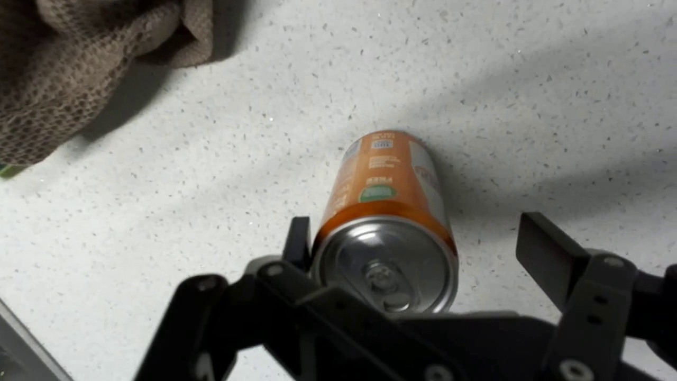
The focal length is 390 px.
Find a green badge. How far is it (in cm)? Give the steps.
Position in the image: (379, 192)
Edge pixels: (359, 195), (394, 189)
Size in the image = sqrt((394 - 359)^2 + (195 - 189)^2) = 36 px
Actual size: about 1.4 cm
Depth = focal length * actual size / size in the image = 390 * 1.4 / 36 = 15.2 cm
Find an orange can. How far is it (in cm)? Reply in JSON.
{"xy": [384, 247], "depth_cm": 13.7}
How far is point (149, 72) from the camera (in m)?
0.229
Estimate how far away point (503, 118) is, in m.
0.214
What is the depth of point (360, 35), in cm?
20.6
